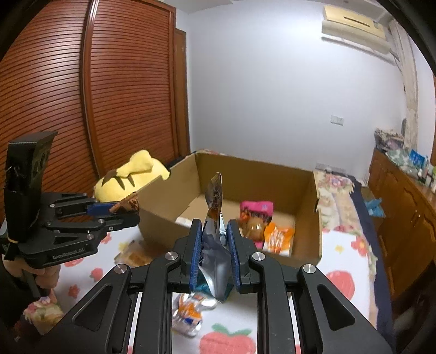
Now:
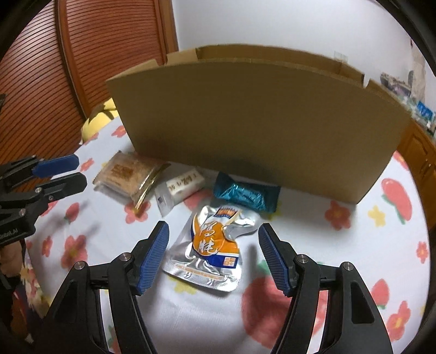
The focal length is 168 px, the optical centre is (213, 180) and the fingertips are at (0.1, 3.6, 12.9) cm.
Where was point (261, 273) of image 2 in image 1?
[214, 330]
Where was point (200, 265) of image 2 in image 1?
[180, 321]
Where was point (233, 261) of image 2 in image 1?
[197, 321]
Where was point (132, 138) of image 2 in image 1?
[143, 236]
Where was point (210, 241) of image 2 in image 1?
[187, 311]
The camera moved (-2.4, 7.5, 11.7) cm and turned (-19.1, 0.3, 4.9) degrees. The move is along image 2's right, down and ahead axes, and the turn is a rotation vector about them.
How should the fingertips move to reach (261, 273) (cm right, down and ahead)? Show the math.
Match in image 1: (214, 330)
Lens distortion: significant, but it mostly cancels in the depth
With the camera's turn undone = (214, 330) rotated by (19.1, -0.3, -4.9) degrees = (221, 250)
Disparity in x = 221 - 261 = -40 px
Pixels from centre = 221 - 213 = 8 px
Depth = (focal length * move right - pixels from centre * move ahead) / disparity = (168 * (-2.4) - 8 * 11.7) / (-40) = (-403.2 - 93.6) / (-40) = -496.8 / (-40) = 12.4 cm
Right of the camera ~ 4.1 cm
Down from the camera ~ 8.0 cm
Offset = (right, down, depth) - fingertips = (4.1, 8.0, 12.4) - (0.1, 3.6, 12.9) = (4.0, 4.4, -0.5) cm
Would closing now pinch that exact spot? no
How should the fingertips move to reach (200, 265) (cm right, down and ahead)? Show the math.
Match in image 1: (180, 321)
Lens distortion: too large to triangulate
Estimated depth ~ 11.2 cm
Right of the camera ~ -1.0 cm
Down from the camera ~ 6.3 cm
Offset = (right, down, depth) - fingertips = (-1.0, 6.3, 11.2) - (0.1, 3.6, 12.9) = (-1.1, 2.7, -1.7) cm
Would closing now pinch that exact spot? no
